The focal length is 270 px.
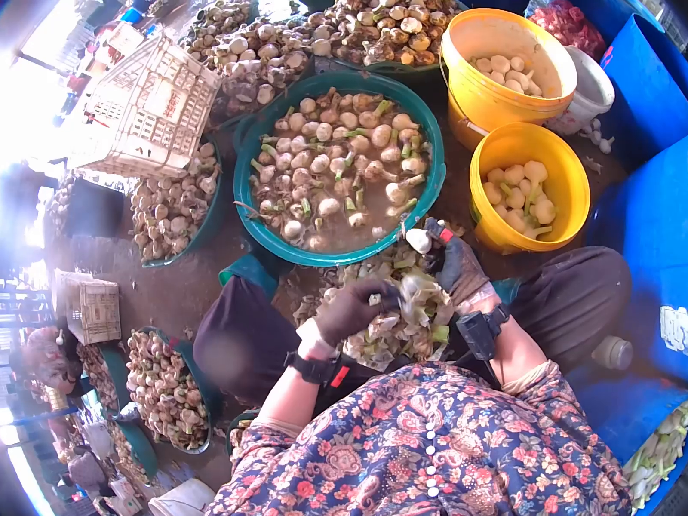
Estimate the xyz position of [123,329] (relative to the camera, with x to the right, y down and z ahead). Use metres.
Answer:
(-1.323, 0.410, 1.125)

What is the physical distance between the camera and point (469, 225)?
2.158ft

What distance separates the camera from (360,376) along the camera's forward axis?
1.399 ft

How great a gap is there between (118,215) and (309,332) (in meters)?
1.603

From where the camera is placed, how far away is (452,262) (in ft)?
1.183

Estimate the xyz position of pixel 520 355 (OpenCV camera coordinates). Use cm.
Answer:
(23.9, 13.2, 28.4)

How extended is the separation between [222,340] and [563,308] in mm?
567

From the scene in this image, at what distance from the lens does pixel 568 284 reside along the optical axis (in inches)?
11.43

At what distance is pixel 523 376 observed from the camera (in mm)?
275

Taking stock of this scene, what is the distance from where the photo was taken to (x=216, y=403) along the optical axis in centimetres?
87.3

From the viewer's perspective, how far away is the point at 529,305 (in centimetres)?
33.9

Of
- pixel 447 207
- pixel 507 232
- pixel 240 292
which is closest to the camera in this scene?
pixel 507 232

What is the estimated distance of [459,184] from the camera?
2.254ft

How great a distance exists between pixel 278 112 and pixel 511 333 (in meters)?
0.776

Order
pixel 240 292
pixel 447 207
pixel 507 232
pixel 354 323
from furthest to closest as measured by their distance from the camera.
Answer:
pixel 447 207 → pixel 240 292 → pixel 507 232 → pixel 354 323

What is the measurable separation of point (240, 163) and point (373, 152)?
375 millimetres

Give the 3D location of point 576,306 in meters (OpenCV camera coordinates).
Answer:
(0.344, 0.069, 0.275)

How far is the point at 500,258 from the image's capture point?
656mm

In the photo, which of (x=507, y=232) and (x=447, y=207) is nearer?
(x=507, y=232)

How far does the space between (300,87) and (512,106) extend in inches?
22.15

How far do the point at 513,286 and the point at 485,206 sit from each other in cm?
15.9

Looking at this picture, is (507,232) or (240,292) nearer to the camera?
(507,232)
